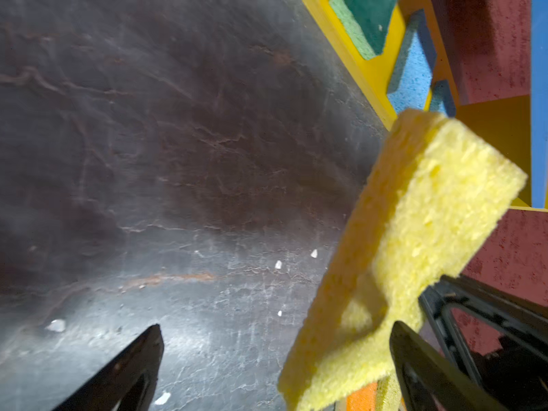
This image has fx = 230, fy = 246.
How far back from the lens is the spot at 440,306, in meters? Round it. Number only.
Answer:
0.11
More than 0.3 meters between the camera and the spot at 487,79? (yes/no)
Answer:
yes
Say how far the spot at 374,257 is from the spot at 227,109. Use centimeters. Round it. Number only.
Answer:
13
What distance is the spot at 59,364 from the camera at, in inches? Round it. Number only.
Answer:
5
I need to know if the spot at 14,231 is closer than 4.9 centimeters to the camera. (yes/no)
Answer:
no
